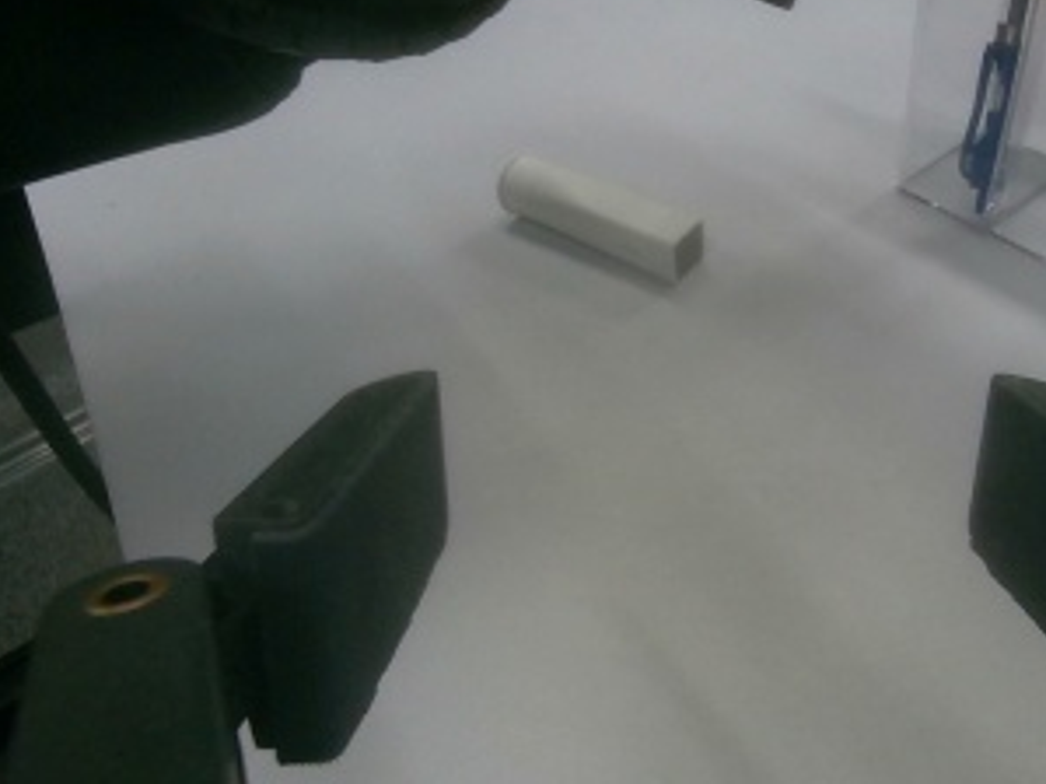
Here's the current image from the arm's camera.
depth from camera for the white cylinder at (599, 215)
It's about 29 cm away.

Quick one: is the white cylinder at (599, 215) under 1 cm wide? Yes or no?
no

